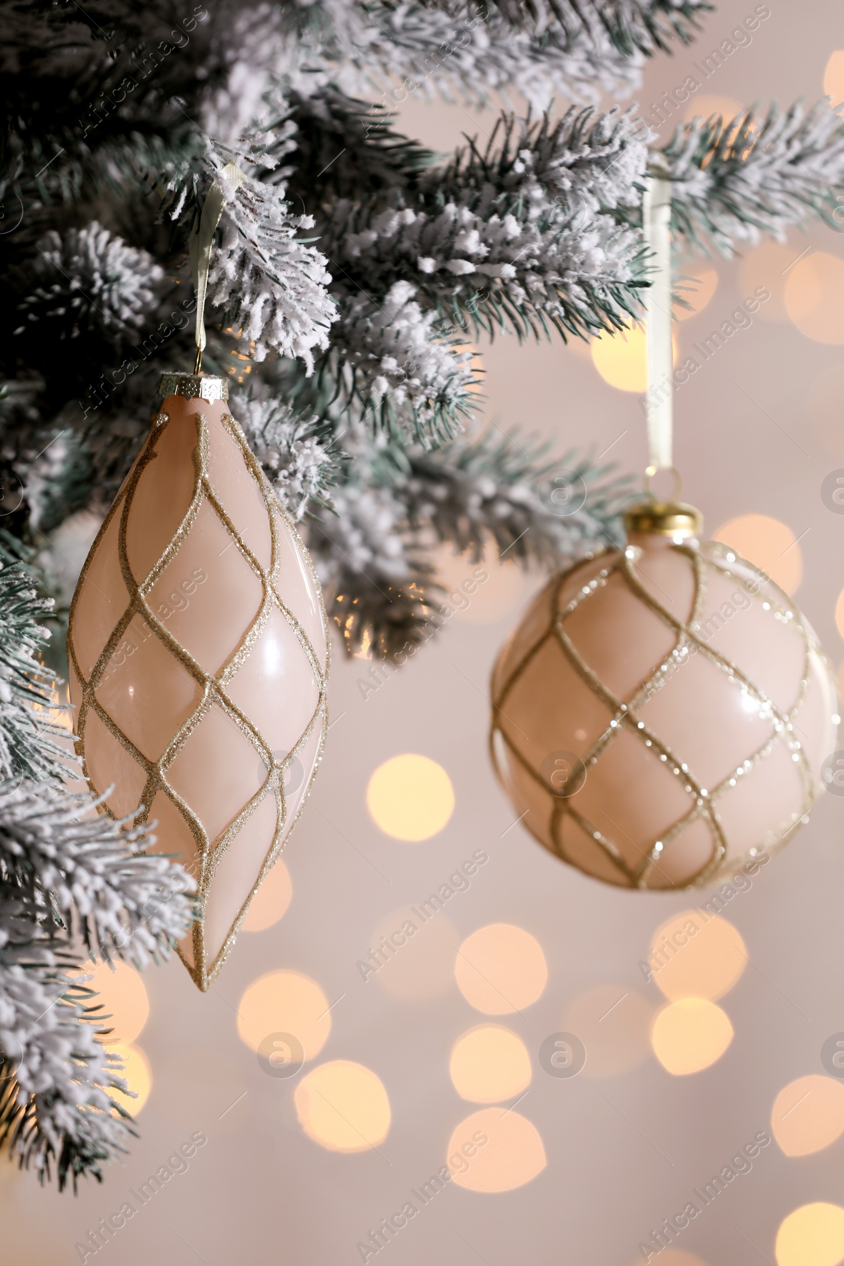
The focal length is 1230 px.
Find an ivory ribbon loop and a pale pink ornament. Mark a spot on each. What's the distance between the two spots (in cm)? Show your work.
Ivory ribbon loop: pixel (659, 314), depth ~ 30.7 cm
Pale pink ornament: pixel (199, 657), depth ~ 24.1 cm
Gap across the image ~ 13.3 cm
Depth gap = 30.7 - 24.1 = 6.6 cm
Distance = sqrt(gap across the image**2 + depth gap**2) = sqrt(13.3**2 + 6.6**2) = 14.8 cm
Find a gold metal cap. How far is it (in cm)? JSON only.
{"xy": [664, 519], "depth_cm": 31.2}
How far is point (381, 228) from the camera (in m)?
0.273
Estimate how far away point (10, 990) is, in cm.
20.5
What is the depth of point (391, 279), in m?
0.275
